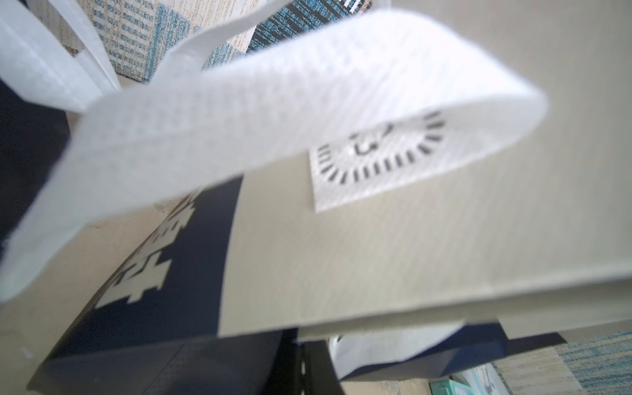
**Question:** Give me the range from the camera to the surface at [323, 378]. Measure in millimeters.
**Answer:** 61 mm

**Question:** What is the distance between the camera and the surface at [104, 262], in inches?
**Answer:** 7.3 in

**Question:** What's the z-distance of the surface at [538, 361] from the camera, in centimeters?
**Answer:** 44.1 cm

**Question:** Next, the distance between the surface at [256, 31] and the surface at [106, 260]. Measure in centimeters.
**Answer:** 36.3 cm

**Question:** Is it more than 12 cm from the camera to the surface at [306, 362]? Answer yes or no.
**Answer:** no

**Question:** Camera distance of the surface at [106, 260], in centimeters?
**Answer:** 18.8 cm

